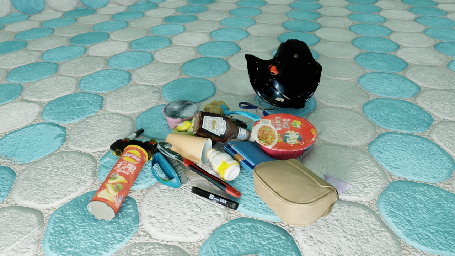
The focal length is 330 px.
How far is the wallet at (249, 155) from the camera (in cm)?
92.8
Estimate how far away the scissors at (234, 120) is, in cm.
107.5
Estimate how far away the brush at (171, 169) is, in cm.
88.9
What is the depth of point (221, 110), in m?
1.070
